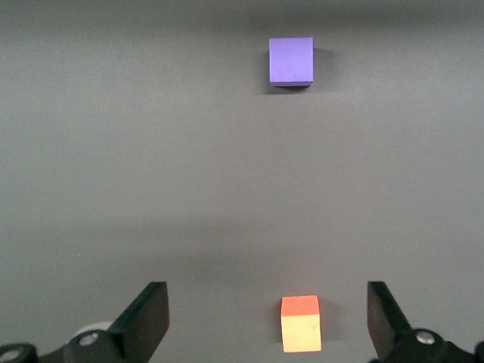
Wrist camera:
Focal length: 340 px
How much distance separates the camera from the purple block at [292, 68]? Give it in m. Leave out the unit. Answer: 0.476
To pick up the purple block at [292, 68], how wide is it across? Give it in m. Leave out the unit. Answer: 0.060
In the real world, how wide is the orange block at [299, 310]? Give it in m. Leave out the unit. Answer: 0.059
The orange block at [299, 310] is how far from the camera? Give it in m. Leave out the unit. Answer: 0.540
